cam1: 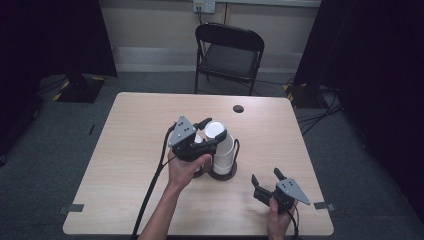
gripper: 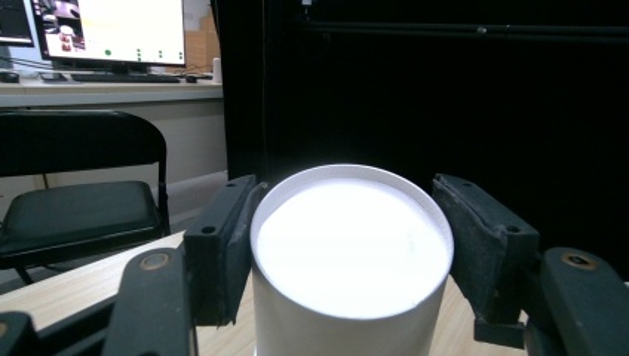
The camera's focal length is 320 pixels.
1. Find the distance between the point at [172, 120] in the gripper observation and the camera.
1.55 m
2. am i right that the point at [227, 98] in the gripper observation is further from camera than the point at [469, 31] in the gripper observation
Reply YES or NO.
YES
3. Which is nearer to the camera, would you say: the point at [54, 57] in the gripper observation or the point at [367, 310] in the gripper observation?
The point at [367, 310] in the gripper observation
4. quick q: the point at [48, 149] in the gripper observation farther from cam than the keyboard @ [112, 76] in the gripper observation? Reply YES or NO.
NO
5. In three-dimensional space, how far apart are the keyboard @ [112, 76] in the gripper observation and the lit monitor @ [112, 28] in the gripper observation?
0.22 m
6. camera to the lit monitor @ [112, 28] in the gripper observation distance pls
1.50 m
